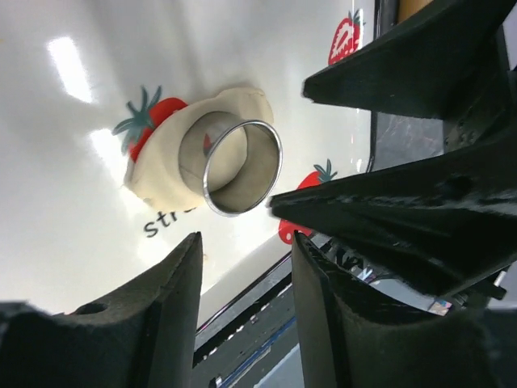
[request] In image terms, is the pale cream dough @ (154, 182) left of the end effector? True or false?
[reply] true
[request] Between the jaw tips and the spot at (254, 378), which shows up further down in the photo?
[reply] the spot at (254, 378)
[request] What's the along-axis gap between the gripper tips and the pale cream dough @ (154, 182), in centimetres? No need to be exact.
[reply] 6
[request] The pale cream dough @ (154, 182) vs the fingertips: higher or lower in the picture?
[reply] higher
